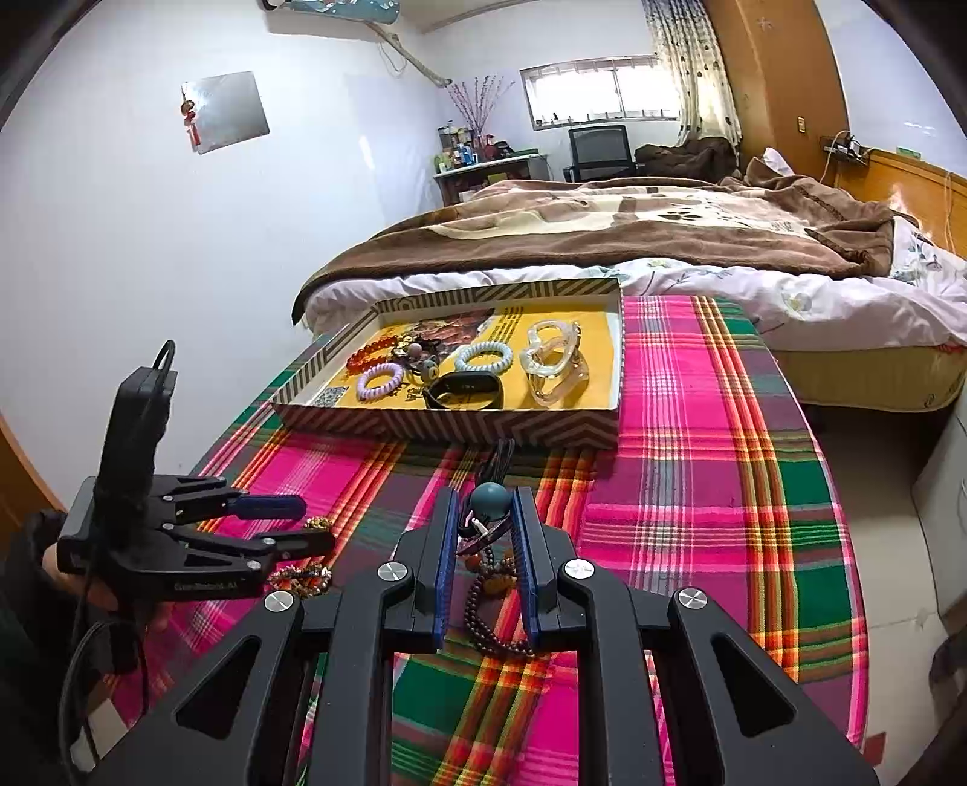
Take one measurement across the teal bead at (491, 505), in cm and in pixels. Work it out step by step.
True size: about 1.2 cm
Edge pixels: (491, 482), (491, 520)
Apparent size = 520 - 482 = 38 px
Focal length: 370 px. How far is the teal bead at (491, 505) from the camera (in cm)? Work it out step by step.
Distance from the camera = focal length * true size / apparent size = 370 * 1.2 / 38 = 11.7 cm
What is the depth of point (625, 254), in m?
0.660
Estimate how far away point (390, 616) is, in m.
0.065
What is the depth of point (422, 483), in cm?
25.4
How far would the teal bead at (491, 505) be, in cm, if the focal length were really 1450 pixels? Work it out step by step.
Distance from the camera = focal length * true size / apparent size = 1450 * 1.2 / 38 = 45.8 cm
